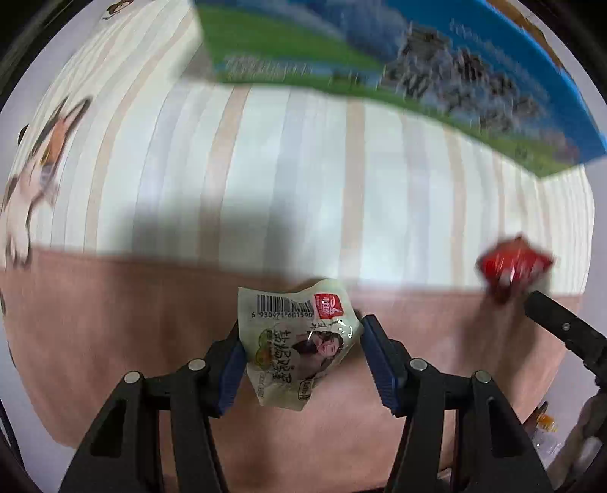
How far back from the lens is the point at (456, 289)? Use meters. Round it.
Approximately 0.14m.
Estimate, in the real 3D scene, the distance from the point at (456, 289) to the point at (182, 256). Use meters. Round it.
Estimated: 0.19m.
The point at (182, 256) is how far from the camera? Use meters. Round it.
0.13m from the camera.
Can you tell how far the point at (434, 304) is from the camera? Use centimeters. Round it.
I'd estimate 14cm.
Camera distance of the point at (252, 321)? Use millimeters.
Estimated at 96mm.
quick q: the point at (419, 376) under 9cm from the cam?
Yes
